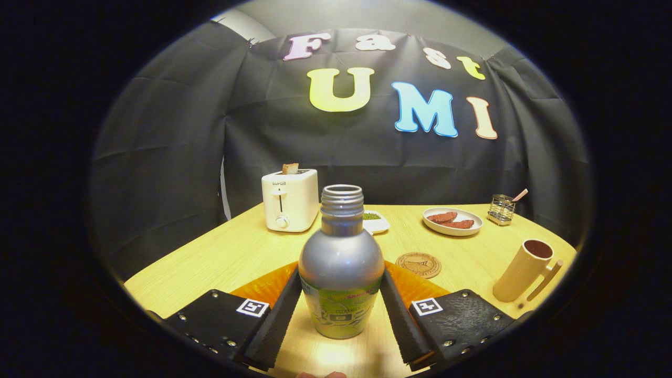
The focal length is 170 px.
distance camera pixel (x=481, y=187)
Use centimetres.
Answer:
71.1 cm or so.
Please determine how far apart pixel (x=431, y=241) and pixel (x=427, y=160) are. Use centimetres.
Answer:
It's about 48.4 cm.
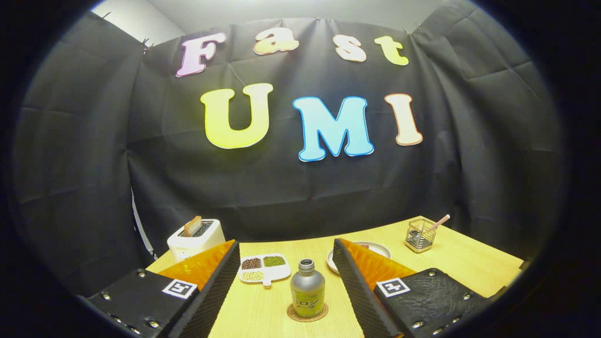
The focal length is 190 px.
distance camera pixel (x=369, y=203)
Use centimetres.
Answer:
79.7 cm or so.
Please determine how far apart pixel (x=369, y=203) and pixel (x=387, y=113) are. Use centimetres.
Answer:
It's about 49.4 cm.
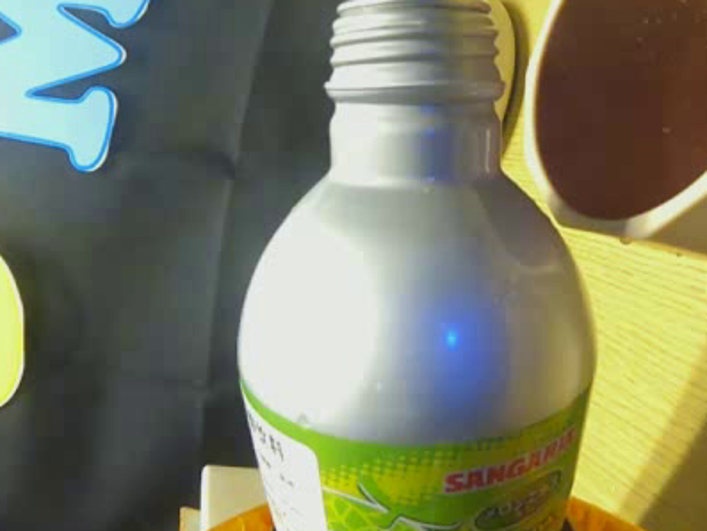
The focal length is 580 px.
distance camera pixel (x=415, y=446)
Use centimetres.
Answer:
8.0 cm or so.
Please determine how far apart pixel (x=214, y=508) and pixel (x=129, y=378) are. Use centimetres.
Answer:
It's about 30.0 cm.
